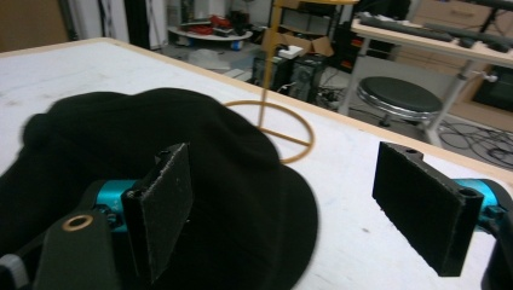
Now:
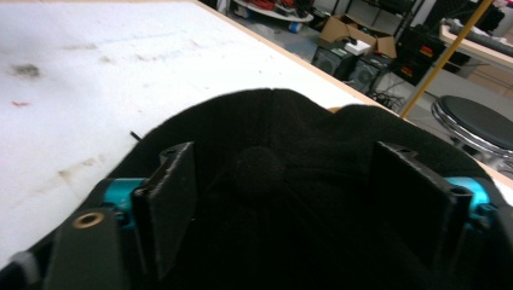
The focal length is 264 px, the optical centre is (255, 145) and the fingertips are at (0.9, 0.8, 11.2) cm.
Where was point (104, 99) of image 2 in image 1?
[8, 134]
